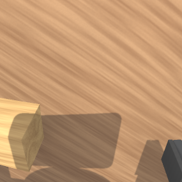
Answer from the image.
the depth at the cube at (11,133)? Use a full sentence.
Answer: Relative to the camera, the cube at (11,133) sits at a depth of 11.0 cm.
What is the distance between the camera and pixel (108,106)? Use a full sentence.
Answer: From the lens, pixel (108,106) is about 12.1 cm away.
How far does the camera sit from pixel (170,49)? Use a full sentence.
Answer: The depth of pixel (170,49) is 9.7 cm.
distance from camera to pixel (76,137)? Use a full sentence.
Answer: Along the camera's viewing axis, pixel (76,137) is 13.9 cm out.
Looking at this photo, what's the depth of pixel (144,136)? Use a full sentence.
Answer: Along the camera's viewing axis, pixel (144,136) is 13.0 cm out.
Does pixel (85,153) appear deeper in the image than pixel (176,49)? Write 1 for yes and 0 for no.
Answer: 1
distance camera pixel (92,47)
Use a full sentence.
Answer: From the viewpoint of this photo, pixel (92,47) is 10.3 cm away.
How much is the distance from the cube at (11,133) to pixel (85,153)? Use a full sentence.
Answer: Measured point to point, the cube at (11,133) and pixel (85,153) are 5.5 cm apart.
